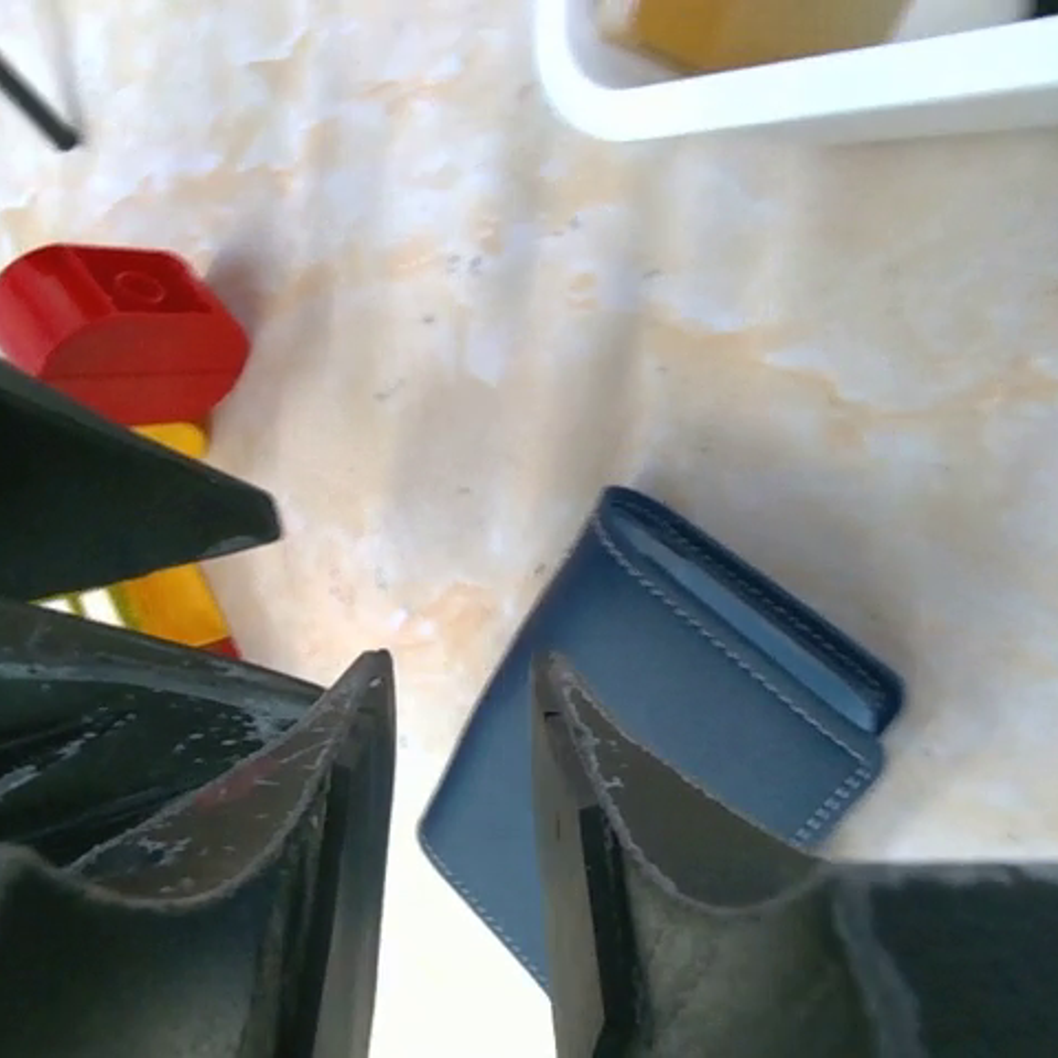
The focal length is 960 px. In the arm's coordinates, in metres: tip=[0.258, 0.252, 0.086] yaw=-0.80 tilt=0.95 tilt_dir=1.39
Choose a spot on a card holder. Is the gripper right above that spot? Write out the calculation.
Card holder: at (743, 688)
Where the gripper would land: (633, 608)
Gap right in the picture ≈ 0.024 m
Gap up in the picture ≈ -0.012 m
Picture right, in the arm's axes = (cos(yaw), sin(yaw)) = (cos(-0.80), sin(-0.80)) = (0.697, -0.717)
Picture up, in the arm's axes = (-sin(yaw), cos(yaw)) = (0.717, 0.697)
Move = gap right · picture right + gap up · picture up = 0.024 · (0.697, -0.717) + (-0.012) · (0.717, 0.697) = (0.008, -0.026) m
New position = tip + move = (0.258, 0.252) + (0.008, -0.026) = (0.266, 0.226) m
Distance to move = √(0.008² + (-0.026)²) = 0.027 m
Lined up (within 0.02 m)? 0.027 ≥ 0.02, so no
